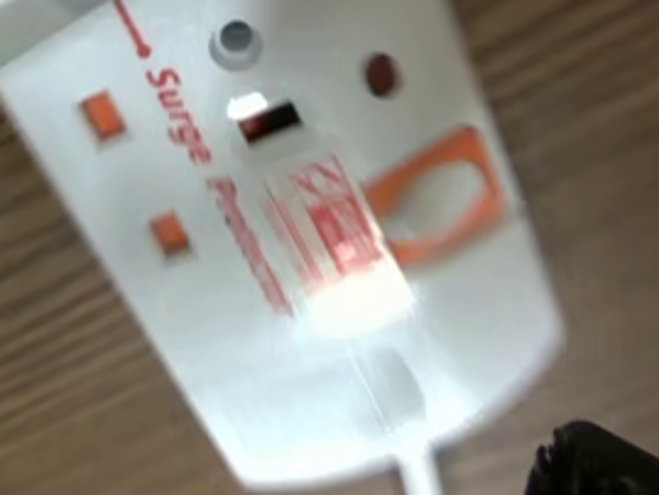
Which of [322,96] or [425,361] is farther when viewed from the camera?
[425,361]

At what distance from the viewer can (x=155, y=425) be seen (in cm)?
18.0

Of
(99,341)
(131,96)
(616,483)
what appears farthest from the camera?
(99,341)

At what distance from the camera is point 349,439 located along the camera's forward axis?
14.8 centimetres

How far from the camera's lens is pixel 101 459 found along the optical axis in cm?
18.4

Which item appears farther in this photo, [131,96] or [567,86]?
[567,86]

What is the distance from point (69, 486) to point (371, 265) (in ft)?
0.345

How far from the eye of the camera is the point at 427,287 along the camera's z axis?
13.3 centimetres

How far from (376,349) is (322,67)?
5.0 cm

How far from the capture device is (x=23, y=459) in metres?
0.182

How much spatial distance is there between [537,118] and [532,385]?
61 mm

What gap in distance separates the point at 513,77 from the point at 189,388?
3.05 inches

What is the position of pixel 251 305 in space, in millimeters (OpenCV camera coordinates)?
(-13, 9, 131)

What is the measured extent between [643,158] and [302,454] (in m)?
0.081

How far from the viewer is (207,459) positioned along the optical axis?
0.611ft

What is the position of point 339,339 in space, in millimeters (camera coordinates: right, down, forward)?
(1, 15, 136)

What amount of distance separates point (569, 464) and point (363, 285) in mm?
43

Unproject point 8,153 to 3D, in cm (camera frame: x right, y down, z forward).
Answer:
(-6.0, -1.7, 14.1)

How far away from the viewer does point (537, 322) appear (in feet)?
0.468

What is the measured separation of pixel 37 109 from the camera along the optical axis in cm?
10.9

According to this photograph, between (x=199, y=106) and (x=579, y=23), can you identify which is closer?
(x=199, y=106)

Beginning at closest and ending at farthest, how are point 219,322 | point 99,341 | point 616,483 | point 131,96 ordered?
1. point 616,483
2. point 131,96
3. point 219,322
4. point 99,341

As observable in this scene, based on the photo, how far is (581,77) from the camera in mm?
145
